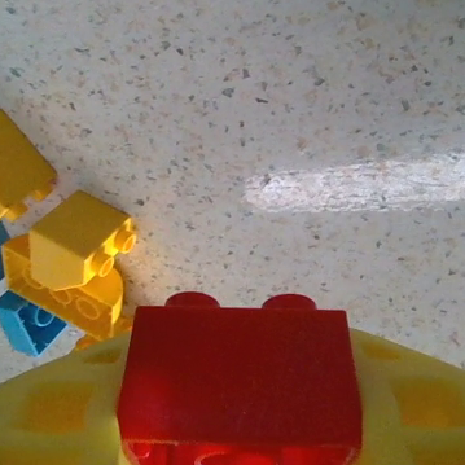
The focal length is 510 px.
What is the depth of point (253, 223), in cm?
19.4
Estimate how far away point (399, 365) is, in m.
0.075
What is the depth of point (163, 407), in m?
0.065
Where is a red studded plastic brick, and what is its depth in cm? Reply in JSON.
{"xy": [238, 367], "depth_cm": 7.0}
